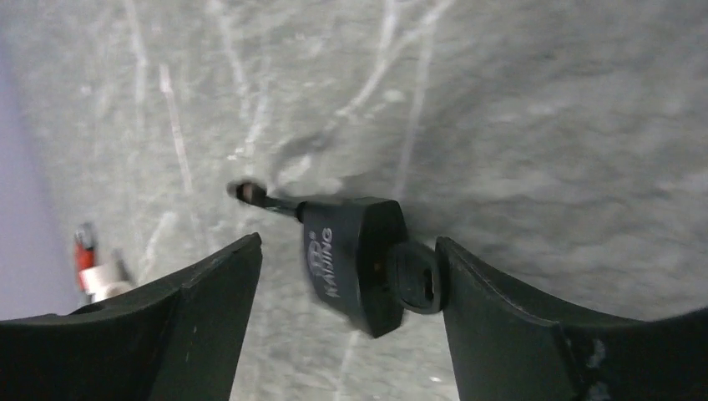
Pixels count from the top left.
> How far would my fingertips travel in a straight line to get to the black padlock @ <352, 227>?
1.0 cm
